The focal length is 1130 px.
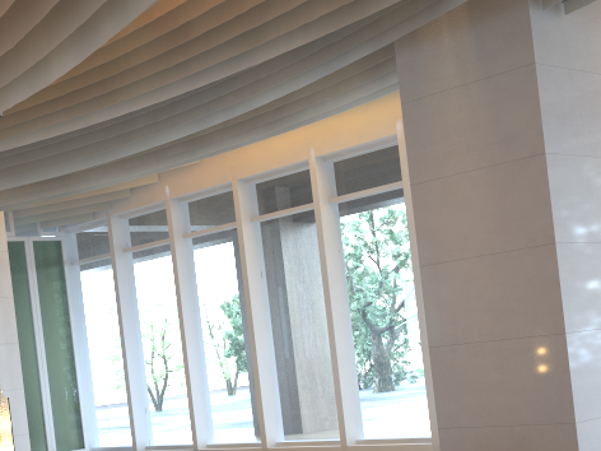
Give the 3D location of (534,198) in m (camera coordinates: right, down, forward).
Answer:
(1.63, -0.19, 7.88)

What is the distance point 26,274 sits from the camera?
16305mm

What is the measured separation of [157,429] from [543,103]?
932 cm

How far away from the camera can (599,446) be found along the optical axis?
7.77 metres

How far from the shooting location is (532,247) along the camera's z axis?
789 cm

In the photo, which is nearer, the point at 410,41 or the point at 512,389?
the point at 512,389

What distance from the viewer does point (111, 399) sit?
53.8 ft

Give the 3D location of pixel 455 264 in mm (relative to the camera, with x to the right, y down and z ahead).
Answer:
(1152, 289, 8385)

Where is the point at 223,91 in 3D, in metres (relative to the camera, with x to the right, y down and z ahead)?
(-0.68, -1.17, 10.22)

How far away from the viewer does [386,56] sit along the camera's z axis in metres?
9.57

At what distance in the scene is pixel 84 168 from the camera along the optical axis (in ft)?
43.2

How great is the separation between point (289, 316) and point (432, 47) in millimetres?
5725

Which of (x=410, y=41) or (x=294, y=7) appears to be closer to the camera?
(x=294, y=7)

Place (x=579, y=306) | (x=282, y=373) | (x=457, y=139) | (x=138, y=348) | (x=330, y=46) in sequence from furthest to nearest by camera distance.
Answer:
(x=138, y=348)
(x=282, y=373)
(x=330, y=46)
(x=457, y=139)
(x=579, y=306)

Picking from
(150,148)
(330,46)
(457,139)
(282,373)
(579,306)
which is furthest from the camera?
(282,373)

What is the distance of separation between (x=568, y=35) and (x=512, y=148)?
95cm

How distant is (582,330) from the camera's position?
7.82 m

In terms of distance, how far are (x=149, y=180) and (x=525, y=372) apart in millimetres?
8243

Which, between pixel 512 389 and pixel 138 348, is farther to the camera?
pixel 138 348

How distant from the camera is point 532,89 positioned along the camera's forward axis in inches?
311

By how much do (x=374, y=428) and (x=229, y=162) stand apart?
3.79m

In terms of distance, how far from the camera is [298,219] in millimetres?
13508

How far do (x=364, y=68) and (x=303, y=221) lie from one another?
3842mm
